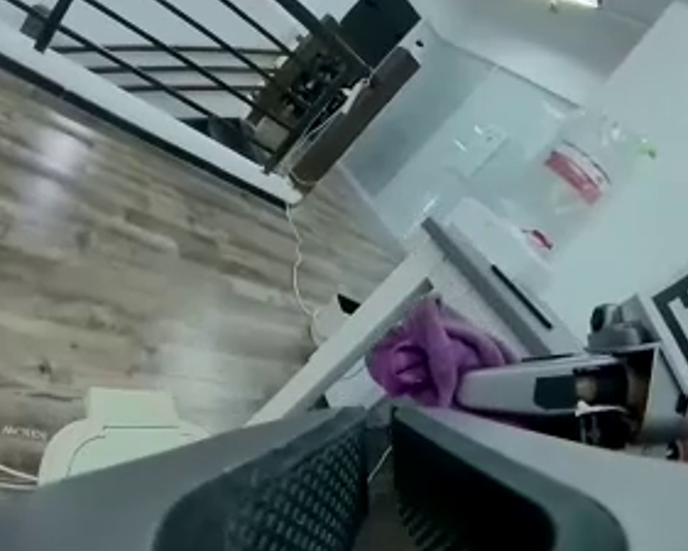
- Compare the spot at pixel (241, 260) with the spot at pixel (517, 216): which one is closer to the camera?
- the spot at pixel (517, 216)
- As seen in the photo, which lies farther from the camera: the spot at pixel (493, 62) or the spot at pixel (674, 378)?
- the spot at pixel (493, 62)
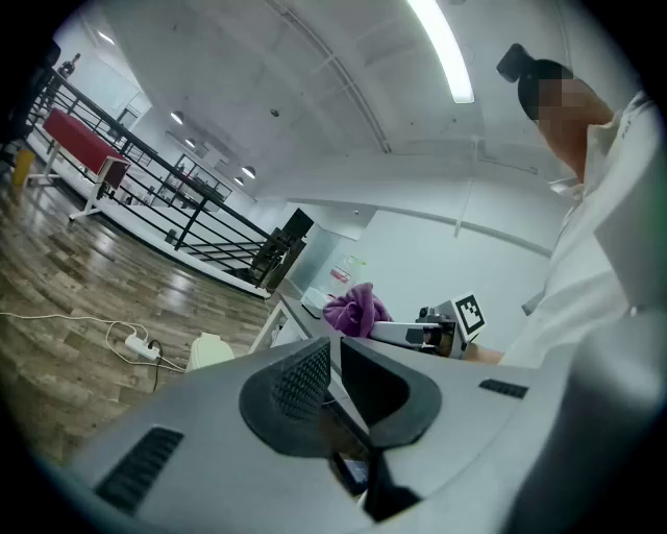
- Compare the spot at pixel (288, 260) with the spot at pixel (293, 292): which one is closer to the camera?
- the spot at pixel (288, 260)
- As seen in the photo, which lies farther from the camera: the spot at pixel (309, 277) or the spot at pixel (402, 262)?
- the spot at pixel (309, 277)
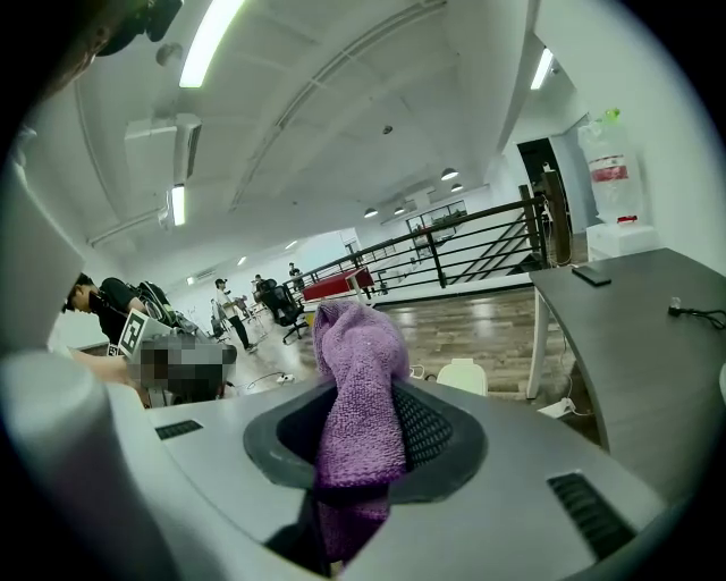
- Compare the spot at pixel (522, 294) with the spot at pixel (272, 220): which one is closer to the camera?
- the spot at pixel (522, 294)
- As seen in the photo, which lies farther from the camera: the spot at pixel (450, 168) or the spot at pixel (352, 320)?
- the spot at pixel (450, 168)
